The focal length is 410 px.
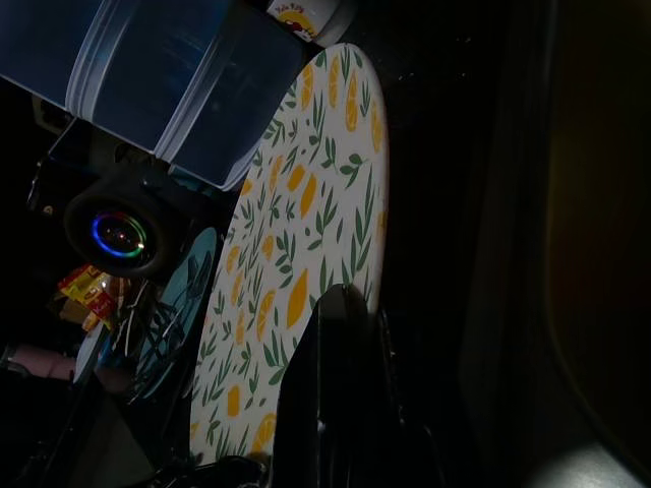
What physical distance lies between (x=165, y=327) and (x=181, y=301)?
47mm

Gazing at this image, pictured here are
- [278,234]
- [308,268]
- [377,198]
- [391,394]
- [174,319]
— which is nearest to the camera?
[391,394]

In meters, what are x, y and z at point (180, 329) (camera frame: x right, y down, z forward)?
(-0.177, 0.115, 0.504)

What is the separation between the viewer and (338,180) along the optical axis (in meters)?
0.158

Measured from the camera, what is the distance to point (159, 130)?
50.9 centimetres

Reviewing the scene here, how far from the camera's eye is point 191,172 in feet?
1.797

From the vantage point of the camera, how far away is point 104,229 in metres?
0.607

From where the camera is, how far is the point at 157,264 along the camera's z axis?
2.044 ft

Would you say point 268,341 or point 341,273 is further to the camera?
point 268,341

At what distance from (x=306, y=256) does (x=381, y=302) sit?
0.267 ft

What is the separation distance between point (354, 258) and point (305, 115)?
0.378 ft

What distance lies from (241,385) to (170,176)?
510mm

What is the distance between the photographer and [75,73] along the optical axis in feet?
1.488

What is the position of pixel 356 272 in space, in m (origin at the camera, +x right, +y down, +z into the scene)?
(0.009, 0.010, 0.115)

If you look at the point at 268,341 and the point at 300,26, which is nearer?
the point at 268,341

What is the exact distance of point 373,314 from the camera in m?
0.090

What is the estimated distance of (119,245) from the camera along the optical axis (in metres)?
0.617

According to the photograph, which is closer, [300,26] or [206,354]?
[206,354]

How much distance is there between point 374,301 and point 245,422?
117mm

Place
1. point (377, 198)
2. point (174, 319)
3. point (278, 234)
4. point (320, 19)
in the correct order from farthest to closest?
1. point (174, 319)
2. point (320, 19)
3. point (278, 234)
4. point (377, 198)

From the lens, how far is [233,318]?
0.241 meters

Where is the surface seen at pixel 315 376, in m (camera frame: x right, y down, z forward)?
(-0.002, 0.027, 0.078)

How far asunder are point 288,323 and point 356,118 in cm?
8.6
